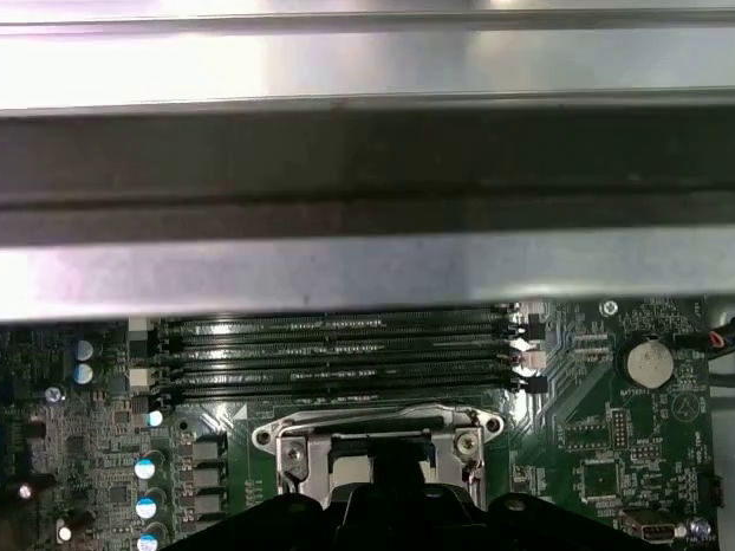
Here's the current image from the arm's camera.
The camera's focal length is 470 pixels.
- depth to the spot at pixel [323, 86]: 217 millimetres
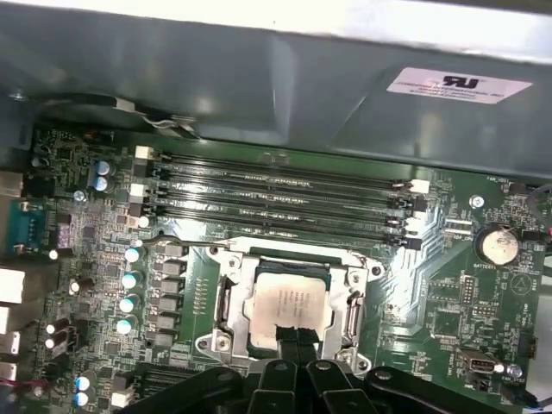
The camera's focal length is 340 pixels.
- depth to the spot at pixel [257, 243]: 198 millimetres
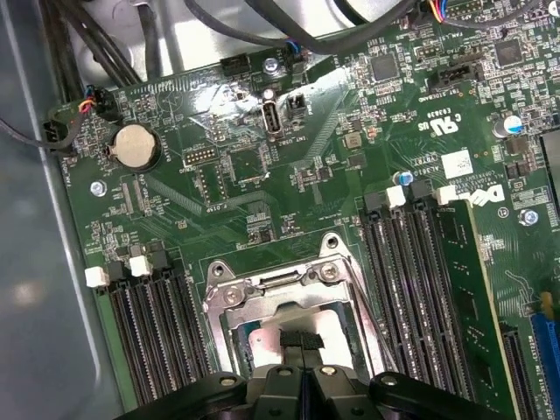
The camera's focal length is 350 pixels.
- depth to the spot at pixel [528, 307]: 165 millimetres
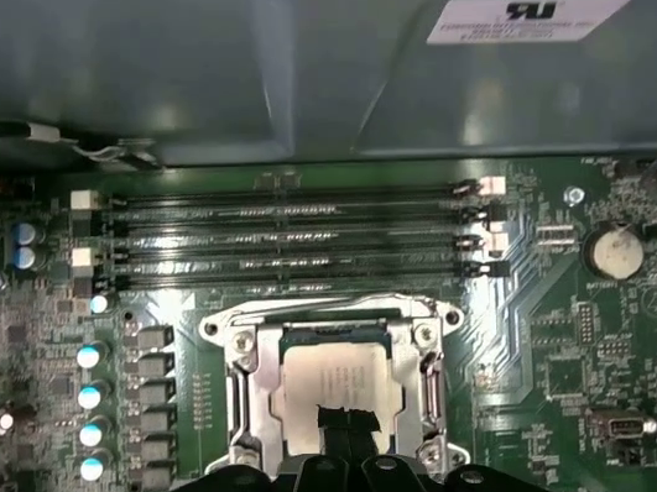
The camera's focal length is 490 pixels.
- depth to the spot at pixel [582, 391]: 200 millimetres
